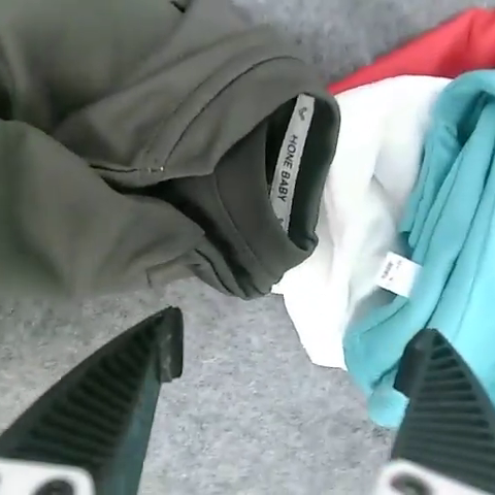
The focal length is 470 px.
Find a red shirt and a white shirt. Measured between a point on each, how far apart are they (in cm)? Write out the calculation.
Red shirt: at (436, 46), depth ~ 20.0 cm
White shirt: at (360, 205), depth ~ 18.8 cm
Offset in the image plane ~ 7.7 cm
Depth offset = 20.0 - 18.8 = 1.2 cm
Straight-line distance = sqrt(offset in the image plane**2 + depth offset**2) = sqrt(7.7**2 + 1.2**2) = 7.8 cm
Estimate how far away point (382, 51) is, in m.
0.210
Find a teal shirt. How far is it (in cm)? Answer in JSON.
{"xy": [471, 227], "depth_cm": 16.1}
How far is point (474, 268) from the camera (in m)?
0.163
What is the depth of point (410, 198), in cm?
18.8
